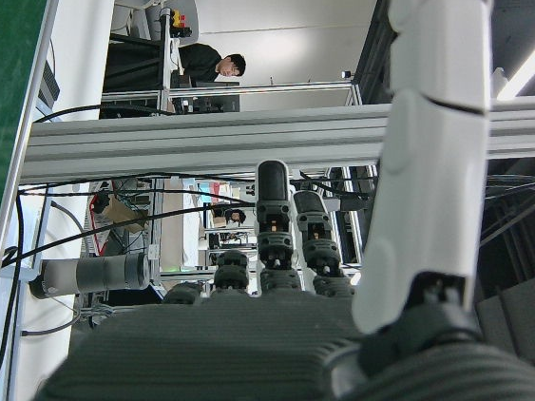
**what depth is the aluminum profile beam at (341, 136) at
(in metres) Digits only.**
0.453

